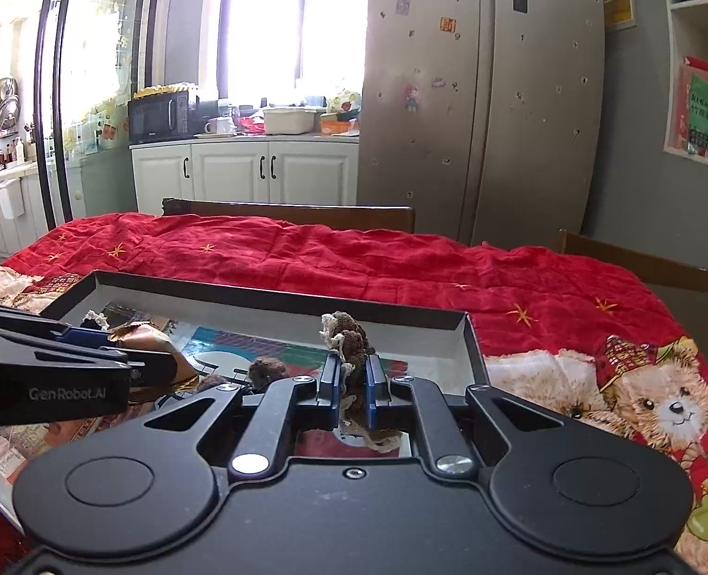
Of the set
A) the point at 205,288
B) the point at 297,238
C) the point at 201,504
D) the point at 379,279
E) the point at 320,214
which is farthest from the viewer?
the point at 320,214

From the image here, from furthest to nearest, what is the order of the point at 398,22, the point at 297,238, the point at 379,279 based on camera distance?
the point at 398,22
the point at 297,238
the point at 379,279

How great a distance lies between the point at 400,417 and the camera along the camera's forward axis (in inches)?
3.48

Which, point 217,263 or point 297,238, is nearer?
point 217,263

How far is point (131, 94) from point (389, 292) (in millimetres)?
2245

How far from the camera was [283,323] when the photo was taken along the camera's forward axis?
0.243 m

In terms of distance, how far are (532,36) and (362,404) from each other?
4.336 feet

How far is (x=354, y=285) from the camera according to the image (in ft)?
1.067

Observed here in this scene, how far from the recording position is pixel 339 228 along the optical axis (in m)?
0.557

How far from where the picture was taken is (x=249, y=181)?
1618mm

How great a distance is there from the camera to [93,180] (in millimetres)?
1521

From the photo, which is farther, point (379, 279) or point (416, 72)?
point (416, 72)

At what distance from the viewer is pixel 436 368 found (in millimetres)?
225

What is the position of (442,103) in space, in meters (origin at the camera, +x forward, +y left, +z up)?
(1.034, -0.298, 0.620)

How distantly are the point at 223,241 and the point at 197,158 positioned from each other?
4.887 feet

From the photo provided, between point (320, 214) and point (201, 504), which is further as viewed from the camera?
point (320, 214)

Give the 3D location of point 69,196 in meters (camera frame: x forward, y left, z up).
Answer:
(1.354, 1.531, 0.475)

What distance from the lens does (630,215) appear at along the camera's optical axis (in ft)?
2.950

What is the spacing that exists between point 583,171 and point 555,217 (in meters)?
0.221

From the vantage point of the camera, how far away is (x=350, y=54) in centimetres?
164.6

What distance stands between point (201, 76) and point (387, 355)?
7.212 ft

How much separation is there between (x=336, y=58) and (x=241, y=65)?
608mm

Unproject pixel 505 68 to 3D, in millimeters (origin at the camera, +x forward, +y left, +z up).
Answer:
(934, -518, 746)
